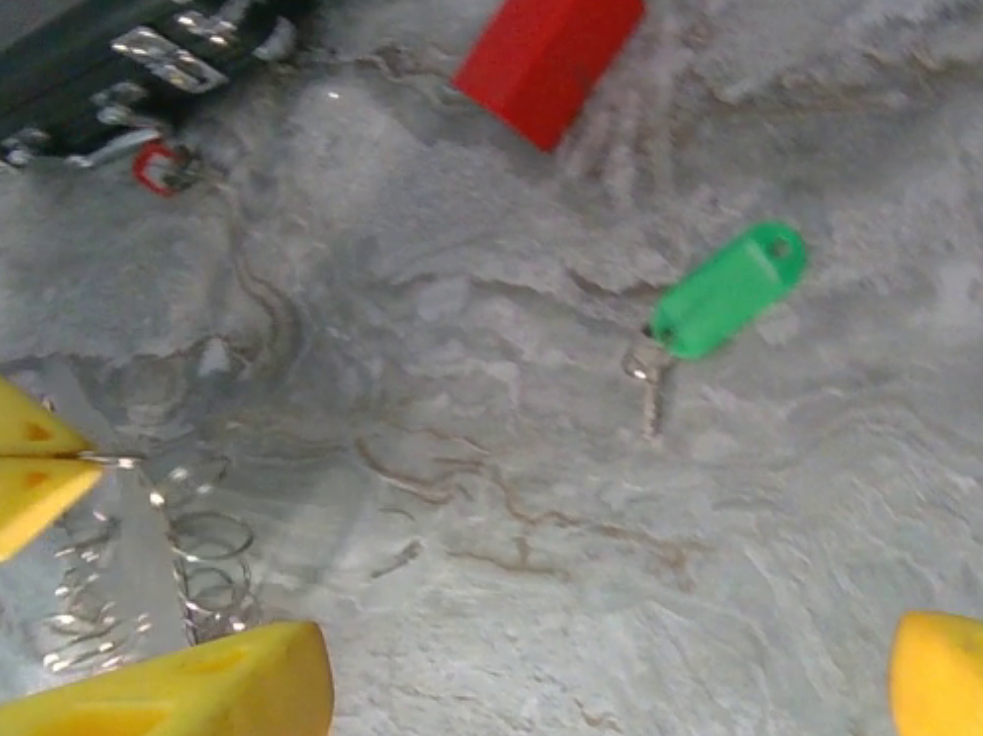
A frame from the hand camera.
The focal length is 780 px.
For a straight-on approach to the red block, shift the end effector 1.0cm to the left and 6.8cm up.
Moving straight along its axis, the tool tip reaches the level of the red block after 19.6cm.
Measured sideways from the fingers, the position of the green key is 4.1cm to the right.
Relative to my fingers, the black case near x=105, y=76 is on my left.
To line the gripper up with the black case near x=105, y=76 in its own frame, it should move 23.7cm to the left and 4.0cm up.
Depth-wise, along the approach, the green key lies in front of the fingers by 13.6cm.
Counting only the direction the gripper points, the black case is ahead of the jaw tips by 32.0cm.
